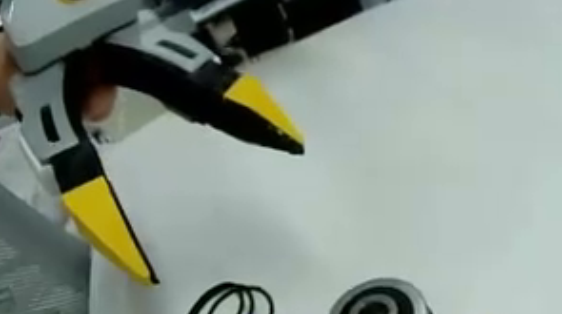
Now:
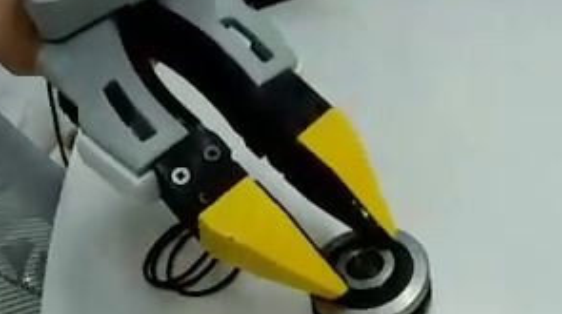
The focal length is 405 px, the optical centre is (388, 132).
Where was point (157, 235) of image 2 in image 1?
[191, 301]
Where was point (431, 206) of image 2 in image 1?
[428, 242]
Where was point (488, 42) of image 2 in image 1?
[468, 72]
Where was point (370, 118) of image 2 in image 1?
[365, 165]
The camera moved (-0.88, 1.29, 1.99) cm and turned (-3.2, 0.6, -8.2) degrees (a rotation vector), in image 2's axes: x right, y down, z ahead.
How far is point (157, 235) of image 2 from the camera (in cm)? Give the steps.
In image 1: (191, 301)
Lens distortion: too large to triangulate
Depth ≈ 18.3 cm
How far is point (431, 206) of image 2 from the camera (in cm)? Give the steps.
In image 1: (428, 242)
Lens distortion: small
With the camera's turn undone = (428, 242) rotated by (3.2, -0.6, 8.2) degrees = (409, 222)
Parallax in x = 409 - 431 = -22 px
Pixels from centre = 409 - 388 = 21 px
Depth = (focal length · move right - pixels from centre · move ahead) / parallax = (405 · (-0.88) - 21 · 1.99) / (-22) = (-356.4 - 41.79) / (-22) = -398.19 / (-22) = 18.1 cm
